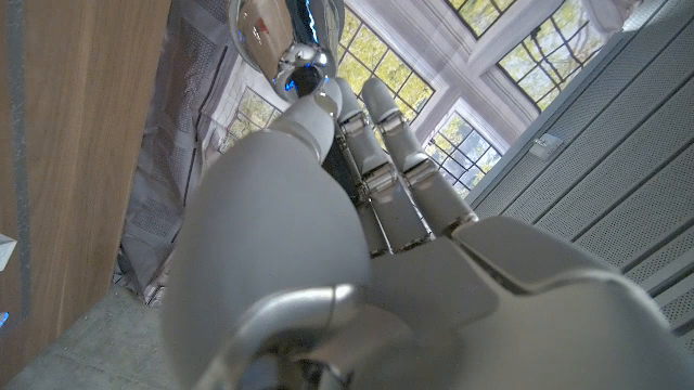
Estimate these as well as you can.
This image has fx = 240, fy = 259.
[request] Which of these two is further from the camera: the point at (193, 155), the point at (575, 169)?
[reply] The point at (575, 169)
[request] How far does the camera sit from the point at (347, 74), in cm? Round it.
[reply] Around 51cm
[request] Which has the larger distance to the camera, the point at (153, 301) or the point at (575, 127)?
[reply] The point at (575, 127)
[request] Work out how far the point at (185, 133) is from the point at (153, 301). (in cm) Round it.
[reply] Around 63cm
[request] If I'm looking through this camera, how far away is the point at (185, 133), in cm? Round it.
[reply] Around 58cm
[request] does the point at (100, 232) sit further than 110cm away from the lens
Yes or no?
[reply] No
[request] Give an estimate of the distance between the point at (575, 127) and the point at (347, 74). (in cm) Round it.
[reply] Around 138cm
